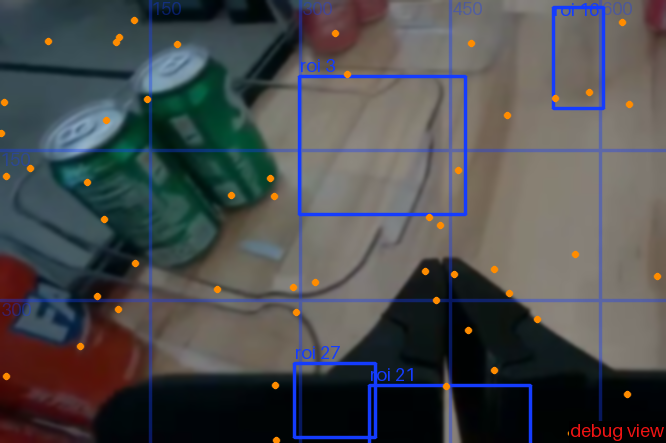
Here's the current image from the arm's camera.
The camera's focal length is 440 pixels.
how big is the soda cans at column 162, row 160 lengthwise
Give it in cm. 12.5 cm.
